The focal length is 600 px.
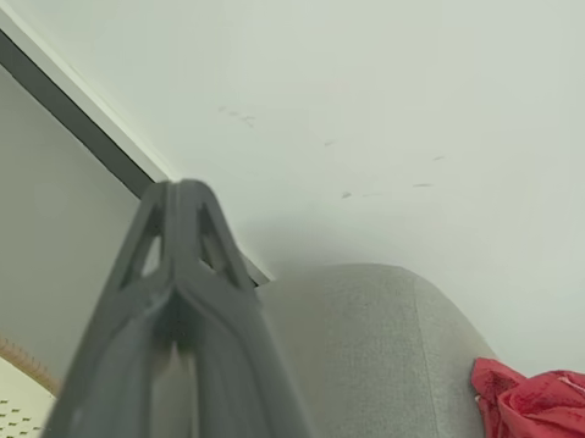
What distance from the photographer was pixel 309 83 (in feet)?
2.282

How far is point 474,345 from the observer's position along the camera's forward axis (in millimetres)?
744

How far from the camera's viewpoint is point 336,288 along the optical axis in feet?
2.417

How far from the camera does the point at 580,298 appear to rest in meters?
0.966

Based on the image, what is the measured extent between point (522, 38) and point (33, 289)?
589 millimetres

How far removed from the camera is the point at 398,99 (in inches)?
28.11

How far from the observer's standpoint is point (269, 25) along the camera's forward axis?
2.107 feet

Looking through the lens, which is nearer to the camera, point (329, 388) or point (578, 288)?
point (329, 388)

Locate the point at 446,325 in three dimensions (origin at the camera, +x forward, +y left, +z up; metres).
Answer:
(0.713, -0.169, -0.117)

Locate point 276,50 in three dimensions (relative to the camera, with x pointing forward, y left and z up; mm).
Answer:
(664, 16, 191)

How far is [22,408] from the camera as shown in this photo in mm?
435

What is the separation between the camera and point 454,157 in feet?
2.553

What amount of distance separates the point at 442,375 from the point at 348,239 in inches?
10.60

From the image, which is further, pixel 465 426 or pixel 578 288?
pixel 578 288

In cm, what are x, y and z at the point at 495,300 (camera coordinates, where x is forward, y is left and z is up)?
(97.0, -30.0, -12.0)

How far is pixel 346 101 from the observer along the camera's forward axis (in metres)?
0.714

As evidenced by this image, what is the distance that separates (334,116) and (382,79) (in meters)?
0.071

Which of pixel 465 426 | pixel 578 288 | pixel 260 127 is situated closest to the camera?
pixel 465 426

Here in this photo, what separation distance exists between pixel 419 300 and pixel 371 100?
0.236m

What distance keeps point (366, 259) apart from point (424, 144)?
0.703 ft

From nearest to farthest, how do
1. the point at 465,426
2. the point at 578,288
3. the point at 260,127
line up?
the point at 465,426 < the point at 260,127 < the point at 578,288

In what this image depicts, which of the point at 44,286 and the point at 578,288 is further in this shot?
the point at 578,288

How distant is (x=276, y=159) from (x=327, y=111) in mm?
95
